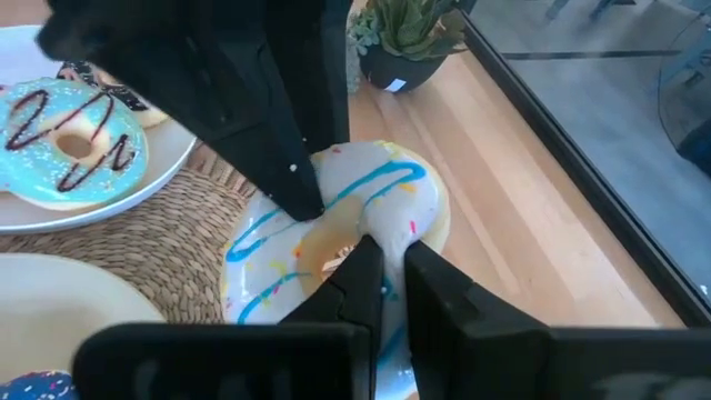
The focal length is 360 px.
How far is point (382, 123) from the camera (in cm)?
37.1
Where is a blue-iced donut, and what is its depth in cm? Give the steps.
Location: (58, 112)
Opposite edges: (73, 82), (73, 208)
Size in the image = 208 - 82 = 126 px
Actual size ≈ 8.0 cm
Depth = focal length · actual size / size in the image = 360 · 8.0 / 126 = 22.9 cm
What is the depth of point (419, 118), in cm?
39.1
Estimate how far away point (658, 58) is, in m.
3.055
